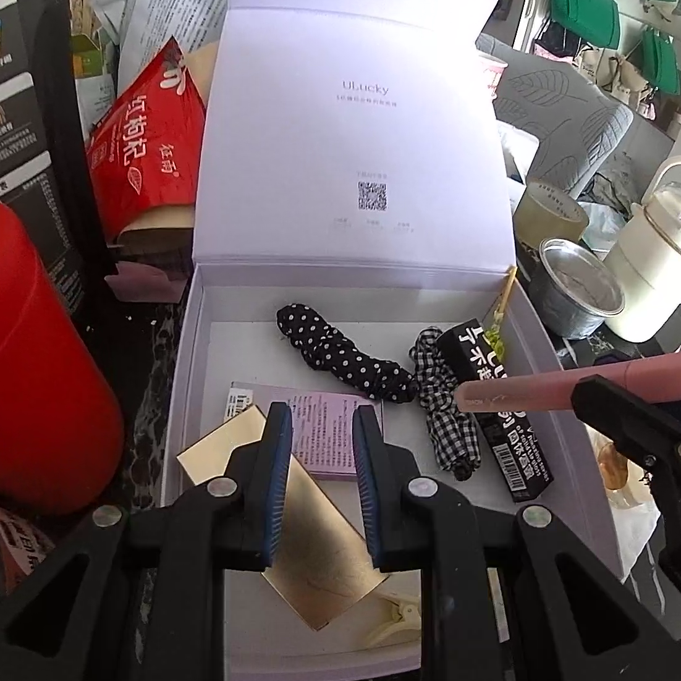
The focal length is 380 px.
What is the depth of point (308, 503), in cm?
14.4
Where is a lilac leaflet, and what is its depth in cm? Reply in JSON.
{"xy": [320, 424], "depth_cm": 20.6}
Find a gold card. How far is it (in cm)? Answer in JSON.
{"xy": [320, 554], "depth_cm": 13.5}
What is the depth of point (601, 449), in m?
0.20
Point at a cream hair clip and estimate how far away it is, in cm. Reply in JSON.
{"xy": [400, 621], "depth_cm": 13.4}
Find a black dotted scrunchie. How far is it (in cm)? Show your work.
Pixel: (345, 356)
Edge pixels: (276, 315), (410, 401)
Size in pixels = sqrt((410 - 276)**2 + (401 - 315)**2) = 159 px
Real size ~ 10.1 cm
Depth = focal length * real size / size in pixels = 380 * 10.1 / 159 = 24.1 cm
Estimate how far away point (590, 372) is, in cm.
11.1
